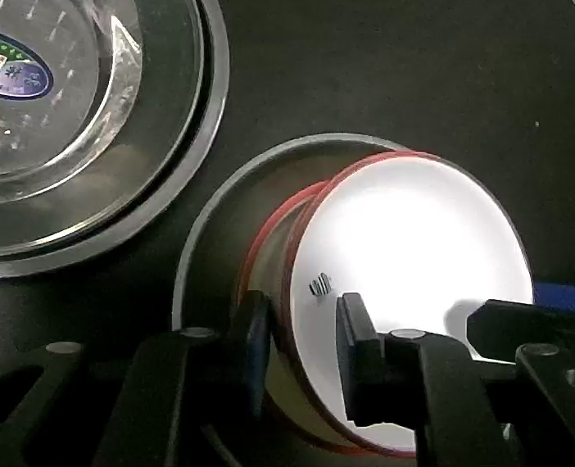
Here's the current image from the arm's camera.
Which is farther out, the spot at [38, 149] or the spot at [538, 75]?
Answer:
The more distant is the spot at [538, 75].
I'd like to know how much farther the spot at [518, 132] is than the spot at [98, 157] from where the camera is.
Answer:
That's about 116 mm.
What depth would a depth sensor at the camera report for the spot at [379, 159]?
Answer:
It's about 173 mm away.
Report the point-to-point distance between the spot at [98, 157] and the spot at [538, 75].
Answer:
265 mm or so.
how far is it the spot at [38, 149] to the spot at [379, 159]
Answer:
I'd say 118 mm.
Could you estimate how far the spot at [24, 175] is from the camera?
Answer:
Approximately 197 mm.
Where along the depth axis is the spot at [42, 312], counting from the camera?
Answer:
That's 201 mm.
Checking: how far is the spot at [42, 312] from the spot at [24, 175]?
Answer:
About 48 mm apart.
